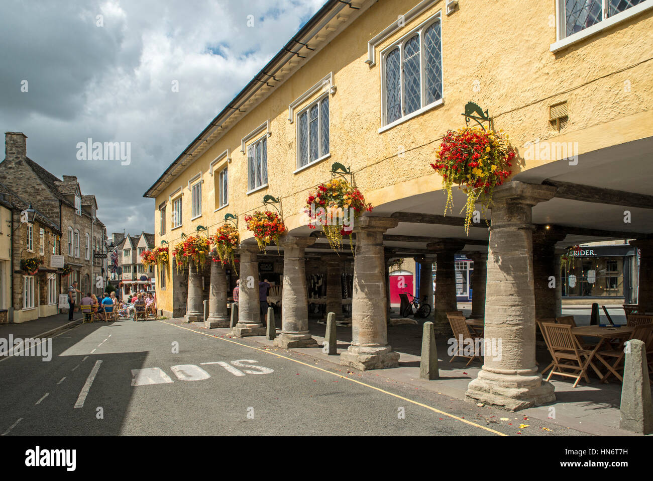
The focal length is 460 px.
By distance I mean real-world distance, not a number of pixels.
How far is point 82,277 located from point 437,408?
38730mm

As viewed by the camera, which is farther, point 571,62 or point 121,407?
point 121,407

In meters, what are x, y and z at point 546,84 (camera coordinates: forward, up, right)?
(6.00, 2.04, 2.87)

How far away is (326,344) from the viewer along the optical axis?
11.8 meters

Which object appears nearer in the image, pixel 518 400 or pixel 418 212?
pixel 518 400

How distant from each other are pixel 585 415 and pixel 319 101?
882 cm

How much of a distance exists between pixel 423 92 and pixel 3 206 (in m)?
22.4

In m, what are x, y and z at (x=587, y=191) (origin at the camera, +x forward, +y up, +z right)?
(7.61, 0.82, 4.33)

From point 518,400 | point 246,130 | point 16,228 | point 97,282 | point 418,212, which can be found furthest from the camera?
point 97,282

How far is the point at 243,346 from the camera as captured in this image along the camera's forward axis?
1393 cm

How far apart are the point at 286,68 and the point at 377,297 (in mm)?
6895

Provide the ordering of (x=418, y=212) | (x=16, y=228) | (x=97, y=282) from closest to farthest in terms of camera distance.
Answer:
1. (x=418, y=212)
2. (x=16, y=228)
3. (x=97, y=282)

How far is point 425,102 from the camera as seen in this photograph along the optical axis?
321 inches

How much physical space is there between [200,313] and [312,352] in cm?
1205

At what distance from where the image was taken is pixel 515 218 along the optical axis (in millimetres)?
6664

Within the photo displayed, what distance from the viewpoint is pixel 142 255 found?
2972cm

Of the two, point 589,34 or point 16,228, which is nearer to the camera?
point 589,34

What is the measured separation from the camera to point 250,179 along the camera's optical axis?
1585 cm

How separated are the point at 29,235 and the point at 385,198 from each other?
23.5m

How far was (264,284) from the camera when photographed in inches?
757

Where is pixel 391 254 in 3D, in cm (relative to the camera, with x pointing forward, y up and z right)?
(2002, -59, 281)

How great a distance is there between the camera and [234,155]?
1716 centimetres

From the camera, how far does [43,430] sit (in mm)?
5844
